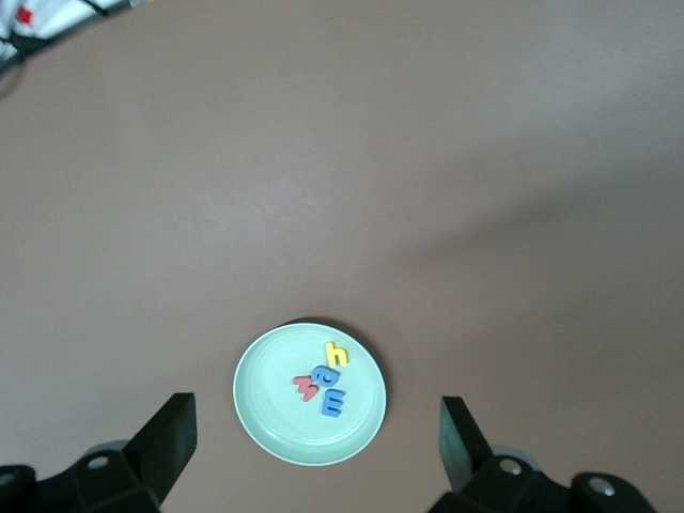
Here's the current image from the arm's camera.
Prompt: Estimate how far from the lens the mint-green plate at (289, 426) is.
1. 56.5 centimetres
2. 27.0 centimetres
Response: 1

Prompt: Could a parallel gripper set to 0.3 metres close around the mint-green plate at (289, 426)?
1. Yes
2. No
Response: 1

